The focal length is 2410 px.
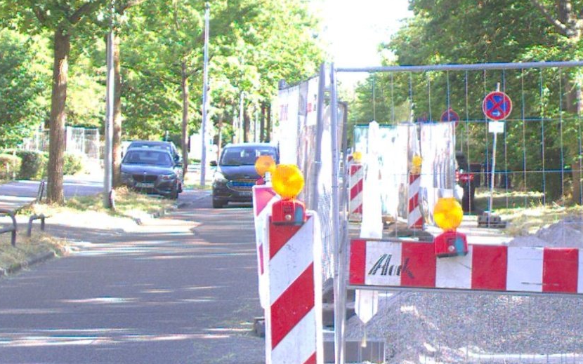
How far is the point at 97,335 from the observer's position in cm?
2023

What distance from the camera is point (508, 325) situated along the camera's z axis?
1857cm

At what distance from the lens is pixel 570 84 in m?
57.7

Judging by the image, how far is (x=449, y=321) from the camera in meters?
18.3

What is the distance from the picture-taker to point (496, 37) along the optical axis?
66157mm

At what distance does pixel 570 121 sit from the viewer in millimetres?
60688

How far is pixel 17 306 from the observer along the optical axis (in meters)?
24.1
